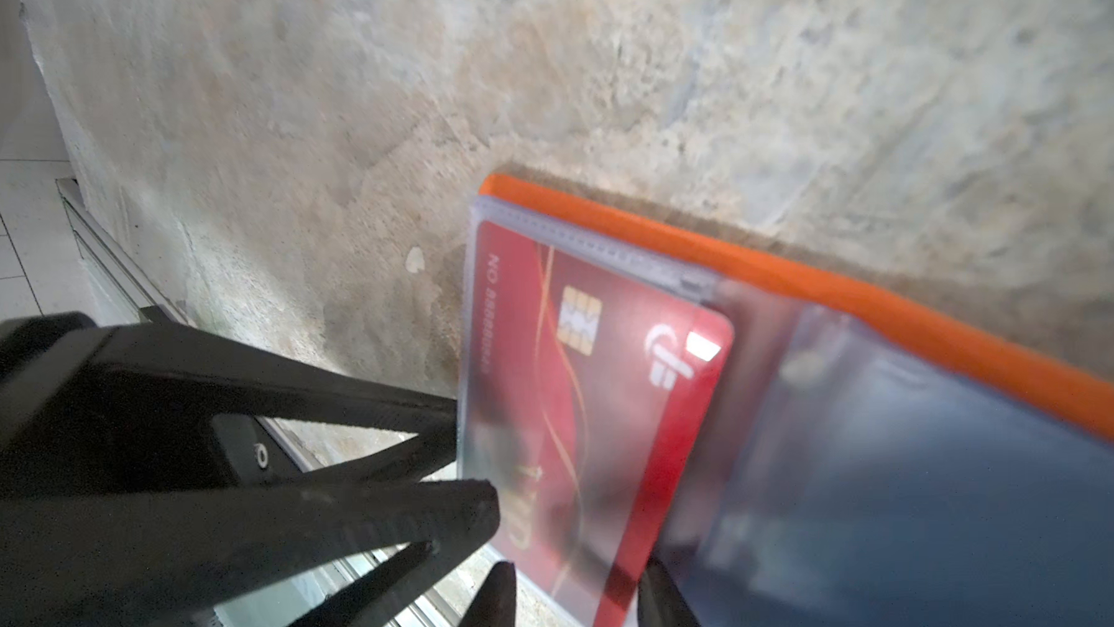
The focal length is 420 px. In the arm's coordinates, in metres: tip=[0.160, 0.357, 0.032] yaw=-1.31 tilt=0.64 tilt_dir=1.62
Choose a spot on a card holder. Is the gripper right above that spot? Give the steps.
Card holder: pixel (833, 293)
Going straight down, the gripper lands at: (581, 566)
Offset right in the picture ≈ 0.039 m
Offset up in the picture ≈ 0.065 m
Picture right, in the arm's axes = (cos(yaw), sin(yaw)) = (cos(-1.31), sin(-1.31)) = (0.258, -0.966)
Picture up, in the arm's axes = (-sin(yaw), cos(yaw)) = (0.966, 0.258)
Move = offset right × picture right + offset up × picture up = 0.039 × (0.258, -0.966) + 0.065 × (0.966, 0.258) = (0.073, -0.021) m
New position = tip + move = (0.160, 0.357) + (0.073, -0.021) = (0.233, 0.336) m
Length of the move = √(0.073² + (-0.021)²) = 0.076 m
Lined up (within 0.02 m)? 0.076 ≥ 0.02, so no
